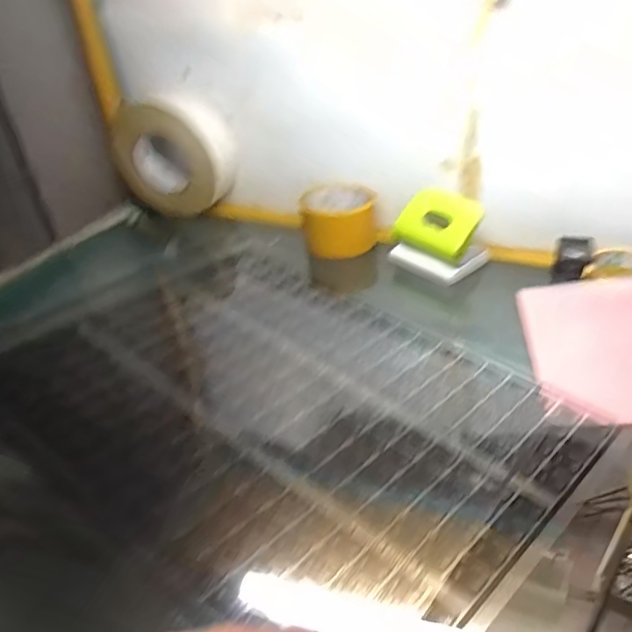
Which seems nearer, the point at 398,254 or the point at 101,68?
the point at 398,254

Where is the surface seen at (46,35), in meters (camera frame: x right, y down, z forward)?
(-0.394, -0.415, 1.074)

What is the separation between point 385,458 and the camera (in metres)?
0.47

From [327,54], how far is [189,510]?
632mm

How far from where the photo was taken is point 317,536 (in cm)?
41.4

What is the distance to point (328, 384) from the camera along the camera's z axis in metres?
0.56

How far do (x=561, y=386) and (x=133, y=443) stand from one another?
1.263 feet

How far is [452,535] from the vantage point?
0.40 meters

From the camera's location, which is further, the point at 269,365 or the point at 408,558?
the point at 269,365

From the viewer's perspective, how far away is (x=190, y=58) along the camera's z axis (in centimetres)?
84.0

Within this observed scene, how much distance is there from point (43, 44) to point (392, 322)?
2.540 ft

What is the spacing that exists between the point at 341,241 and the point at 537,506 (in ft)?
1.55

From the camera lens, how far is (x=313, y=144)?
896mm

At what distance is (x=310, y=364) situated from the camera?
0.59 meters

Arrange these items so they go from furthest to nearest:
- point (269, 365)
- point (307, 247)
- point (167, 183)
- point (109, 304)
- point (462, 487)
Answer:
point (167, 183)
point (307, 247)
point (109, 304)
point (269, 365)
point (462, 487)

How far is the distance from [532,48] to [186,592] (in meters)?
0.81

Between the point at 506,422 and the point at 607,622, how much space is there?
0.22 meters

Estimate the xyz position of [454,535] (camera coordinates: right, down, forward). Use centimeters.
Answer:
(9.9, 15.9, 40.1)

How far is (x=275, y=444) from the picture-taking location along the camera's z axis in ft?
1.65

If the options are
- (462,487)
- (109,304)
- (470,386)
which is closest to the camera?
(462,487)

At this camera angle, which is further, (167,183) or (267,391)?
(167,183)

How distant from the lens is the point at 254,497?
0.46 meters

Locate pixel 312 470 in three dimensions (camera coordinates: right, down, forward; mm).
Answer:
(-2, 126, 473)
